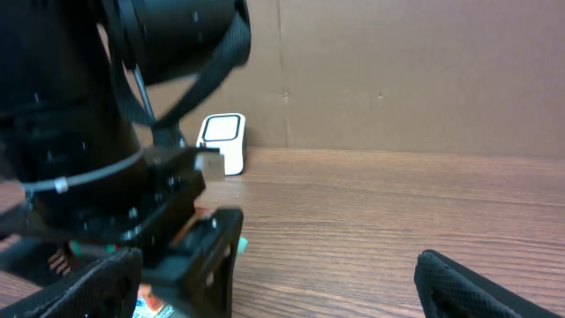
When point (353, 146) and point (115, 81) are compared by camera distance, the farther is point (353, 146).
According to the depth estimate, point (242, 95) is 639 mm from the camera.
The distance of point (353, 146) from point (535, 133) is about 323 mm.
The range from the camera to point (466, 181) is 475 mm.
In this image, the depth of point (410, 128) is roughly 571 mm.
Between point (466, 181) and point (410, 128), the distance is 146 mm.
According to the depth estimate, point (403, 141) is 587 mm from the camera.
